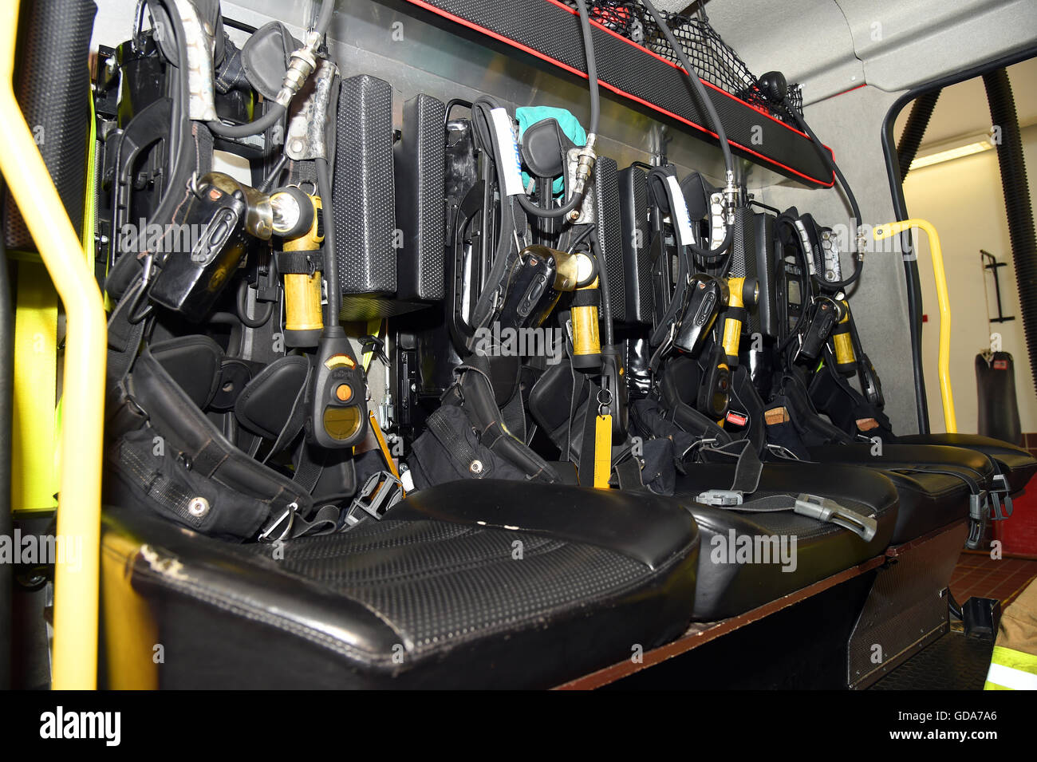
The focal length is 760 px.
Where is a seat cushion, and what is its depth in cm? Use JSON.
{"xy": [420, 592], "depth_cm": 56.8}
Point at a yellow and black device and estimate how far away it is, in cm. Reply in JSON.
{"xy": [299, 262], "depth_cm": 93.3}
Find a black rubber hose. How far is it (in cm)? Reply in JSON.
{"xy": [846, 191], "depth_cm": 213.3}
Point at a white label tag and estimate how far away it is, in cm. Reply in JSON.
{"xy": [508, 152], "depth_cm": 118.0}
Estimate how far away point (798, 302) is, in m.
1.94
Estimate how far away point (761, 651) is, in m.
0.95
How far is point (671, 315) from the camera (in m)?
1.49
